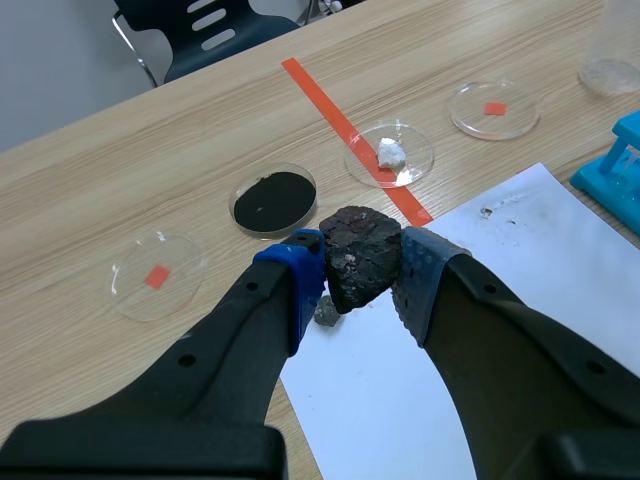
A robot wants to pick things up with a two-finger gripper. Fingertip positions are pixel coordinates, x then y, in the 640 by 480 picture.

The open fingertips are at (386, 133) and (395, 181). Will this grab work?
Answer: Yes

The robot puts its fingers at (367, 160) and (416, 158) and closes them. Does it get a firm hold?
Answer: Yes

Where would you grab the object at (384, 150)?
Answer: [[368, 156], [415, 155]]

